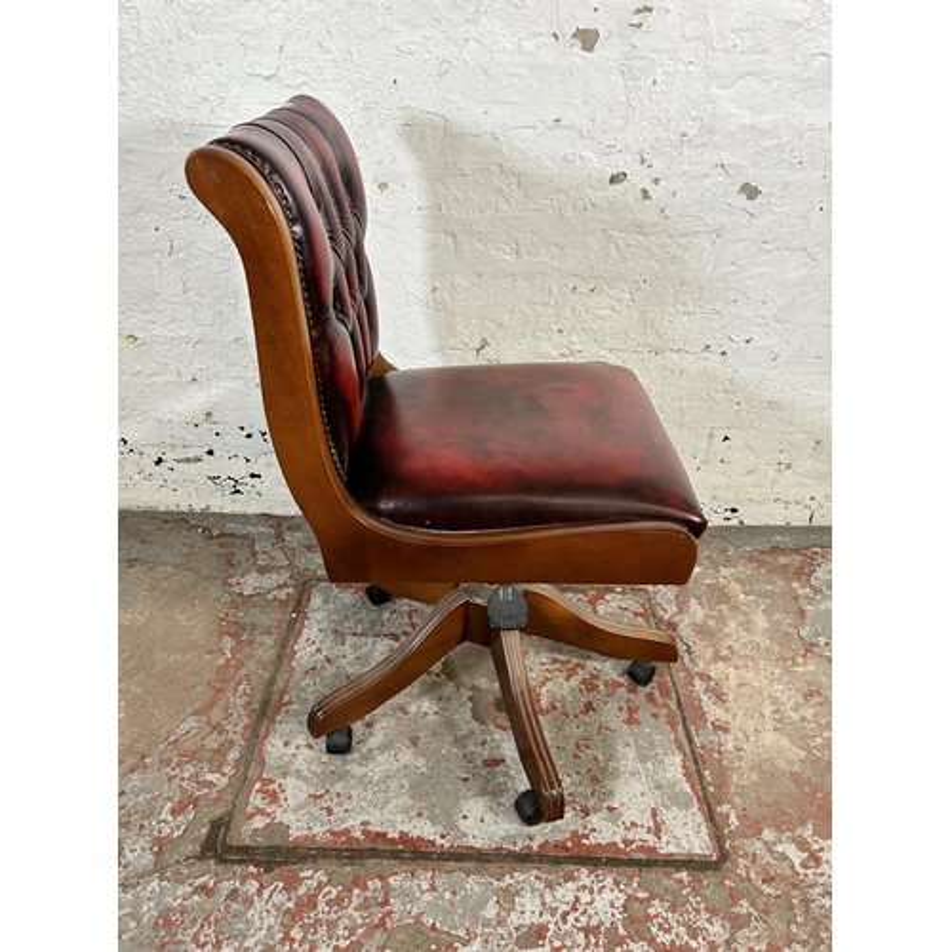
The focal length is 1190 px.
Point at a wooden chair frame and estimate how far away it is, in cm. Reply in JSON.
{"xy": [404, 545], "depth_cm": 155.3}
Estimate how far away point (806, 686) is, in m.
2.011
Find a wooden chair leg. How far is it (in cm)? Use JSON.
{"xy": [526, 724], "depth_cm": 177.8}
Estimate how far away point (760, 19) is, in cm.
188.8
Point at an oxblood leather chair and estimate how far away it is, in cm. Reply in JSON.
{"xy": [438, 450], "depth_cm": 159.4}
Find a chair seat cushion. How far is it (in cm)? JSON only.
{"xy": [518, 448], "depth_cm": 159.1}
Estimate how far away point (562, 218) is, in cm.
206.1
